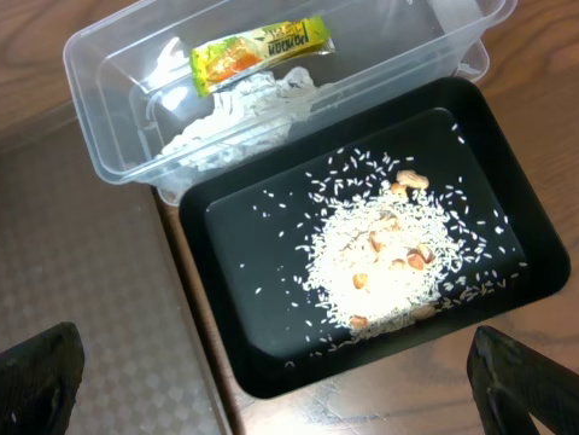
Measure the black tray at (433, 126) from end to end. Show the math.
True size: about 27.5 cm
Edge pixels: (208, 296), (523, 176)
Size in pixels = sqrt((523 - 208)^2 + (296 - 176)^2) = 337 px
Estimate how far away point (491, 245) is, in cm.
33.2
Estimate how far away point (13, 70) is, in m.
0.44
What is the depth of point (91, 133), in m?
0.29
